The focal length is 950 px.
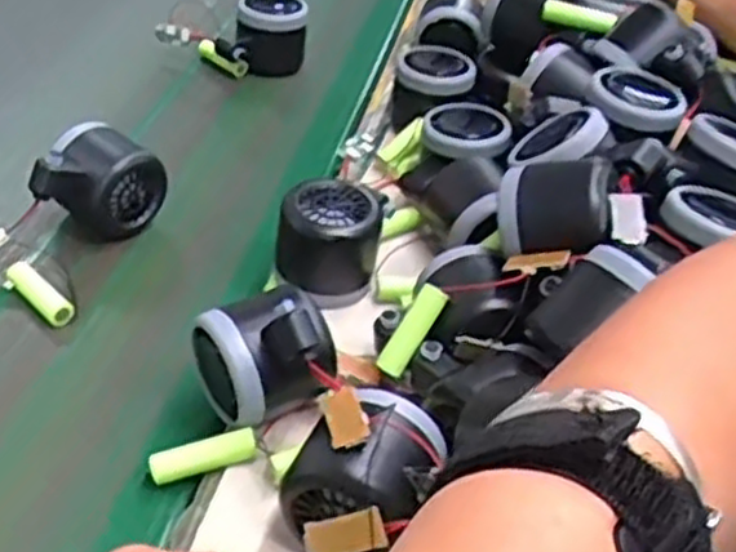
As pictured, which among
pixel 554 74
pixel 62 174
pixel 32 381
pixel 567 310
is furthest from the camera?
pixel 554 74

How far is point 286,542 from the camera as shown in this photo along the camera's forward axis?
404mm

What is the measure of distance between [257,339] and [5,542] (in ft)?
0.453

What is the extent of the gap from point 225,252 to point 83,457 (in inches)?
6.77

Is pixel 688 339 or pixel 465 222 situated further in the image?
pixel 465 222

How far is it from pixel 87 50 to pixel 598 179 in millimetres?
466

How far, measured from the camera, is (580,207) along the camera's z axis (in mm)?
464

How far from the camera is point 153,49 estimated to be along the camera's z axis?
768 millimetres

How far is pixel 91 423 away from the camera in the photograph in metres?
0.466

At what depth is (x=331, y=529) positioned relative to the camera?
1.202 feet

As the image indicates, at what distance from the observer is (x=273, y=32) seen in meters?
0.761

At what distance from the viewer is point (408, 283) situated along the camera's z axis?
1.739 ft

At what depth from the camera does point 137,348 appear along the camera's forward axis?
0.511m

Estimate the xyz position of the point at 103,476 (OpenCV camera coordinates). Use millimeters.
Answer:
(-122, 93, 441)

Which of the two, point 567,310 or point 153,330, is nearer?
point 567,310

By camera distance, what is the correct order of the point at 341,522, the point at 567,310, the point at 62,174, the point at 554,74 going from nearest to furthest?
the point at 341,522 < the point at 567,310 < the point at 62,174 < the point at 554,74

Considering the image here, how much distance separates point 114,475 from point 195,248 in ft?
0.601

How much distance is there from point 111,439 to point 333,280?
0.489 feet

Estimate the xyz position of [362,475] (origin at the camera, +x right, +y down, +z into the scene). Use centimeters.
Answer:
(-0.2, 7.7, 37.2)

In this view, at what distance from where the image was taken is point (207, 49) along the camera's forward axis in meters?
0.764

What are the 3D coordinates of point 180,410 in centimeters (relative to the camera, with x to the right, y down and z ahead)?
(-9.3, 6.7, 47.2)

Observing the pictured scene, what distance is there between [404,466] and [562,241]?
152mm

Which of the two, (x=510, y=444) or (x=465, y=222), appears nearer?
(x=510, y=444)
